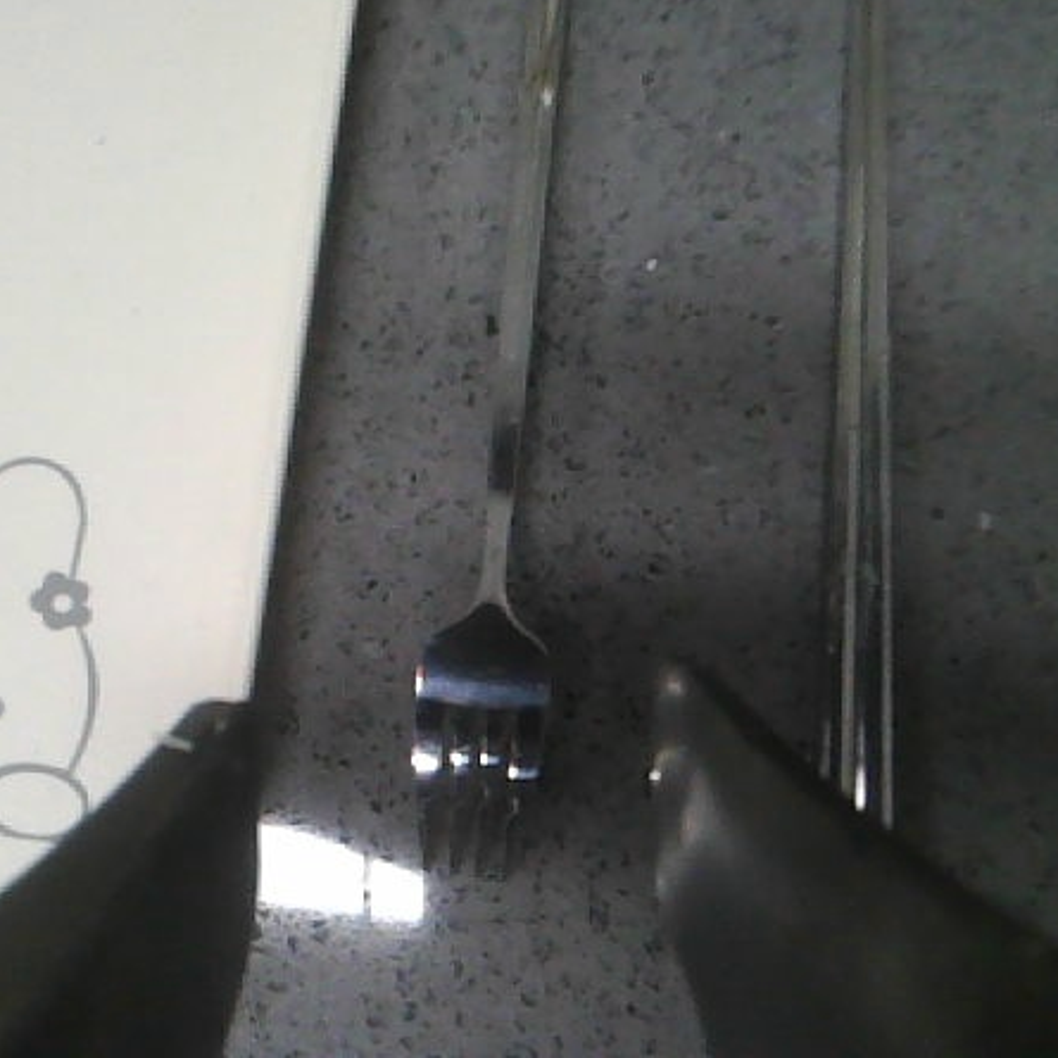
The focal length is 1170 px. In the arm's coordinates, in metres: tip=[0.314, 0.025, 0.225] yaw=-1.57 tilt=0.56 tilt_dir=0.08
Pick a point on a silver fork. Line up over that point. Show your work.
Silver fork: at (483, 683)
Going straight down, the gripper lands at: (495, 742)
Error right in the image ≈ -0.002 m
Error up in the image ≈ 0.011 m
Image right, in the arm's axes = (cos(yaw), sin(yaw)) = (cos(-1.57), sin(-1.57)) = (0.001, -1.000)
Image up, in the arm's axes = (-sin(yaw), cos(yaw)) = (1.000, 0.001)
Move = error right * image right + error up * image up = -0.002 * (0.001, -1.000) + 0.011 * (1.000, 0.001) = (0.011, 0.002) m
Goal = tip + move = (0.314, 0.025) + (0.011, 0.002) = (0.325, 0.027) m
Length of the move = sqrt(0.011^2 + 0.002^2) = 0.011 m
Lined up before the move (within 0.02 m)? 0.011 < 0.02, so yes
